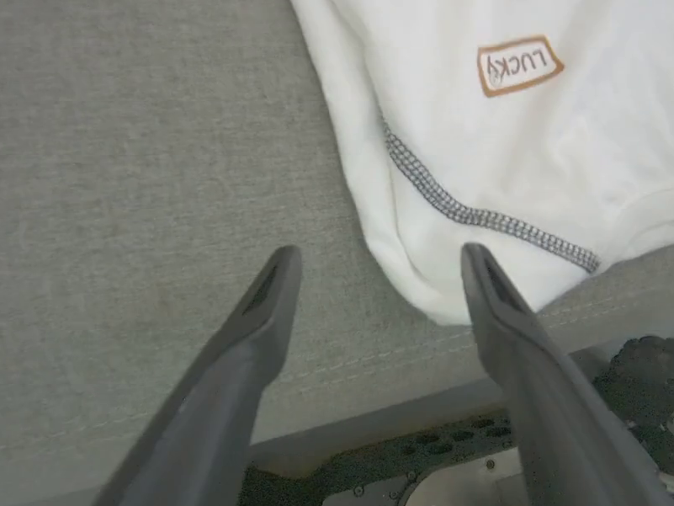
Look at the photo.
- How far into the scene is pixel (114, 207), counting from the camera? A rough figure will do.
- about 16 centimetres
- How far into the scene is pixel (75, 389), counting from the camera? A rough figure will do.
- about 16 centimetres
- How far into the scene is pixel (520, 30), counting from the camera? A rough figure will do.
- about 18 centimetres
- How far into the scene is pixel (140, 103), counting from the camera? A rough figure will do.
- about 16 centimetres
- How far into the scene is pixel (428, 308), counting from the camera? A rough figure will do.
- about 17 centimetres
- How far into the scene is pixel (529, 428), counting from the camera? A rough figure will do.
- about 7 centimetres
